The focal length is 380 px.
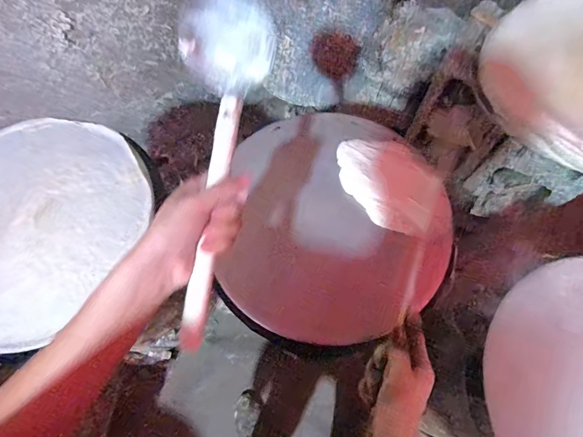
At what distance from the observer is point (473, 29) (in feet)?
2.525

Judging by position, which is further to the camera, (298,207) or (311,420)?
(311,420)

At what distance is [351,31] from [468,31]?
0.237 m

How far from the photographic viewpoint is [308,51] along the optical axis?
834 mm

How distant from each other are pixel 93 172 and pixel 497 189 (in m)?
0.898

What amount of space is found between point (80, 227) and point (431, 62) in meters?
0.761

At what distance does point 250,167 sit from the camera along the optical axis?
2.016 ft

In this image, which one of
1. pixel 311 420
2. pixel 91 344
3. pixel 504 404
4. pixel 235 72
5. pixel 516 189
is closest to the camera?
pixel 91 344

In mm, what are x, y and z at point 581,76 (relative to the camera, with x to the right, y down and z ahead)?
(524, -257, 688)

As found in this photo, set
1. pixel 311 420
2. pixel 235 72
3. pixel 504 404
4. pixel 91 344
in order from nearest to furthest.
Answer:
1. pixel 91 344
2. pixel 235 72
3. pixel 504 404
4. pixel 311 420

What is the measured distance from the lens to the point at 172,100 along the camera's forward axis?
122.7cm

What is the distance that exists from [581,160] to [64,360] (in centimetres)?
72.5

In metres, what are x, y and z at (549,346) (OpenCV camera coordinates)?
(0.375, 0.185, 0.553)

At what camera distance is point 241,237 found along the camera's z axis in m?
0.578

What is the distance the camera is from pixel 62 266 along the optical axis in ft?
1.900

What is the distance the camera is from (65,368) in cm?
29.7

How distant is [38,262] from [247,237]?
312 millimetres

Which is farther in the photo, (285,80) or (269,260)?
(285,80)

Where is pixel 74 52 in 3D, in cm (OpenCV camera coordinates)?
(-54.4, -41.8, 95.6)

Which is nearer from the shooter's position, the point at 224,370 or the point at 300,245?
the point at 300,245

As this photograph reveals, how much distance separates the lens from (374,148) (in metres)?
0.613

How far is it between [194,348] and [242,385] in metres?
0.197

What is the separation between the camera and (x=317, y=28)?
782mm
